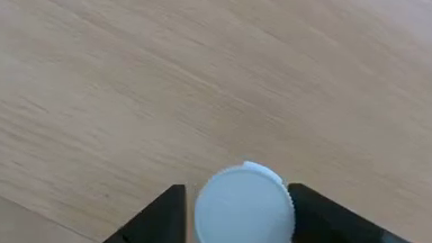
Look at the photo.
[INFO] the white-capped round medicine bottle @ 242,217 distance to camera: 3.7in
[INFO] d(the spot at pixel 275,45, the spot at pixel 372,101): 1.9in
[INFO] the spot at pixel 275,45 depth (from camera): 6.4in
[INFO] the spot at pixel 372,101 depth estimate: 6.3in
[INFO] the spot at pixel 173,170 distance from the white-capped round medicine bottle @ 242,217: 2.5in
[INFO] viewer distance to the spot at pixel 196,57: 6.3in
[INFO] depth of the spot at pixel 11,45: 6.2in
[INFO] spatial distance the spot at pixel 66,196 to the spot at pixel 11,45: 2.7in
